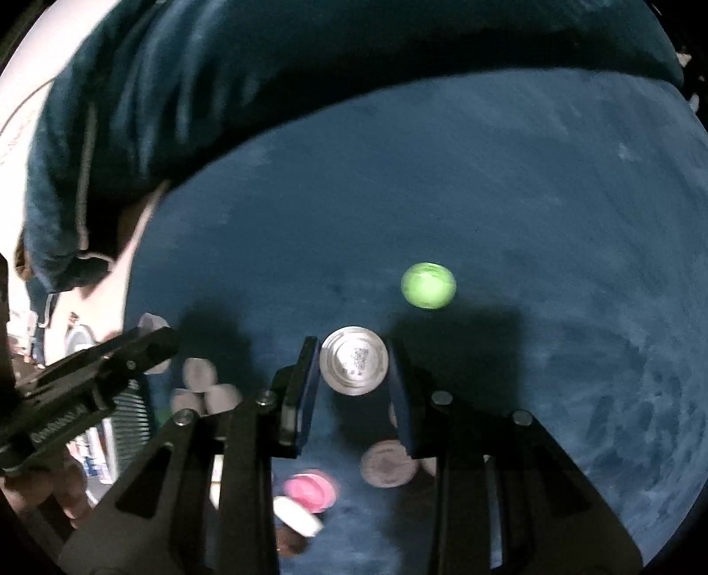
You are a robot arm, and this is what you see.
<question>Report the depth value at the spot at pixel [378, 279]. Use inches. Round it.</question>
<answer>8 inches</answer>
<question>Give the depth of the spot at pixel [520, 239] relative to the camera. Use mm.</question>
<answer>166 millimeters</answer>
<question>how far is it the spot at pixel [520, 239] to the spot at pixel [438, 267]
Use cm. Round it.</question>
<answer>7 centimeters</answer>
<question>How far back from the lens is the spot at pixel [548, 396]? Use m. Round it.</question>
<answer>0.13 meters</answer>
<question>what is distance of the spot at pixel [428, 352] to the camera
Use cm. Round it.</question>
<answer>17 centimeters</answer>
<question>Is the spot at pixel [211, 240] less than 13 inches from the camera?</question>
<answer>Yes</answer>
